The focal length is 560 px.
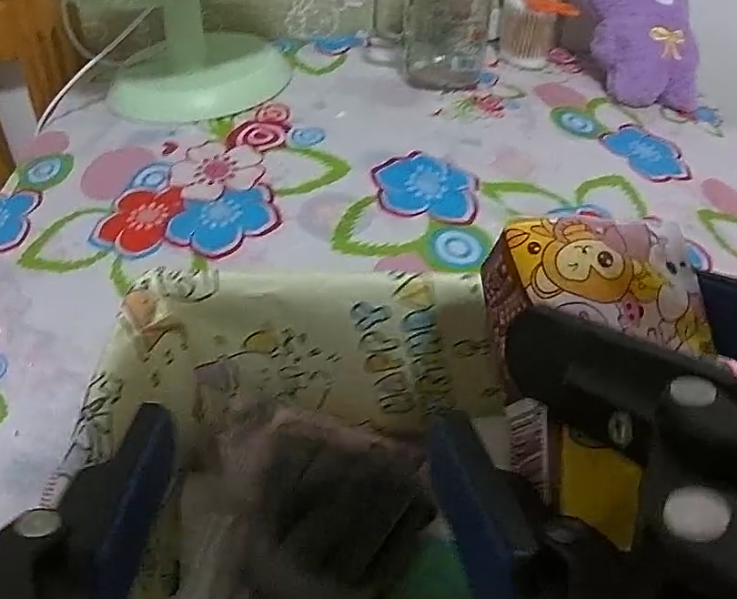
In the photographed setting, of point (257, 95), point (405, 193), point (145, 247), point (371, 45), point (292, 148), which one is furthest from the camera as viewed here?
point (371, 45)

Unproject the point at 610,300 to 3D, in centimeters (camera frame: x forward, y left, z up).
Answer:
(11.1, -5.1, -0.1)

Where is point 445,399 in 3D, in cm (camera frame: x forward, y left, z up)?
(20.3, -2.9, -3.7)

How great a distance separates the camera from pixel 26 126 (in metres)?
0.57

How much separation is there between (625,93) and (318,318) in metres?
0.47

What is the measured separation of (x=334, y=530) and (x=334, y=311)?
66 millimetres

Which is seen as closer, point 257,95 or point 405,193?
point 405,193

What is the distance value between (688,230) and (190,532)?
1.228 feet

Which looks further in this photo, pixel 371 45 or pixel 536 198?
pixel 371 45

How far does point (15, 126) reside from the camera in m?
0.57

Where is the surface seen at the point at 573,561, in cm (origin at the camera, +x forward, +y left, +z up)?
(6.9, -2.9, -3.6)

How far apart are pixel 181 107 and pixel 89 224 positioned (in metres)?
0.14

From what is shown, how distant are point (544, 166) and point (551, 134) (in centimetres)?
5.5

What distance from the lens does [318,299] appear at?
0.17 metres

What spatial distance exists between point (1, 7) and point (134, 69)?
0.19m

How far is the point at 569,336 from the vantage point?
0.317 ft

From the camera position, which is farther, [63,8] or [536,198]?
[63,8]

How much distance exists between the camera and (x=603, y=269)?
0.378ft

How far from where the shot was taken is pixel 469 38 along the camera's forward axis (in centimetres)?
44.8

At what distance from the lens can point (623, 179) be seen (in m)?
0.40

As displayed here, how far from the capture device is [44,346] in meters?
0.26

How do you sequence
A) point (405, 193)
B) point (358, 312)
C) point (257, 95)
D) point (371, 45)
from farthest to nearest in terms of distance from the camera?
point (371, 45), point (257, 95), point (405, 193), point (358, 312)

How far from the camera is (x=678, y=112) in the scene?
1.656 ft
